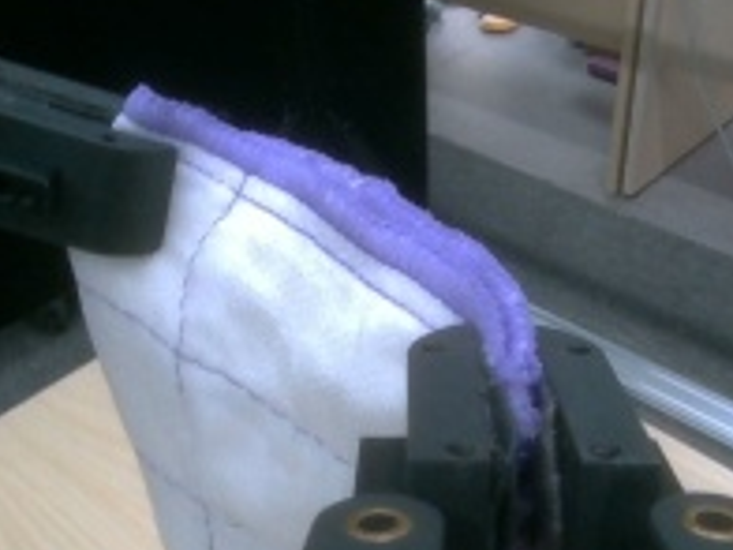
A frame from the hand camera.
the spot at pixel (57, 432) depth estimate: 56.4 cm
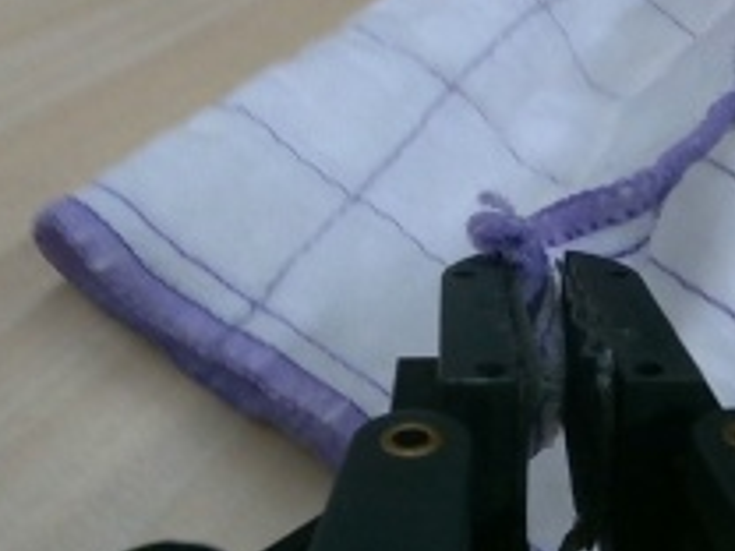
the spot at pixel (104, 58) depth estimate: 18.6 cm
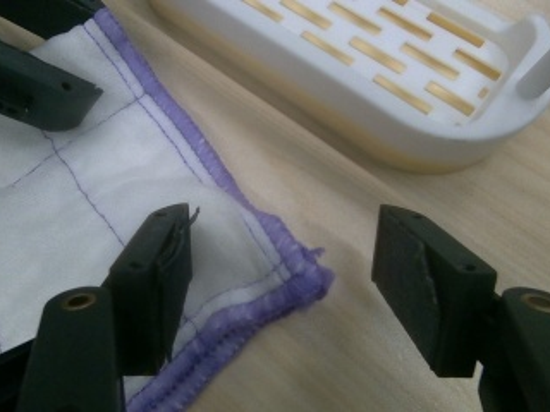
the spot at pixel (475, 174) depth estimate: 13.6 cm
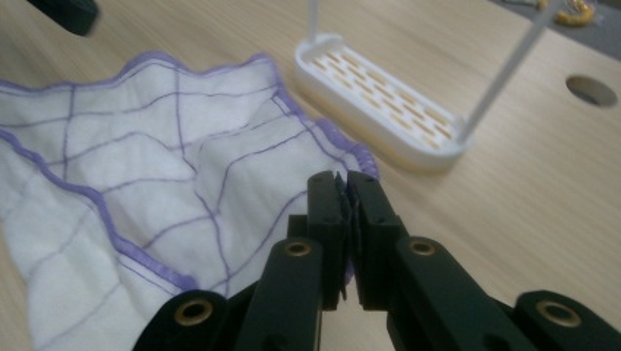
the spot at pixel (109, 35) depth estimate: 30.8 cm
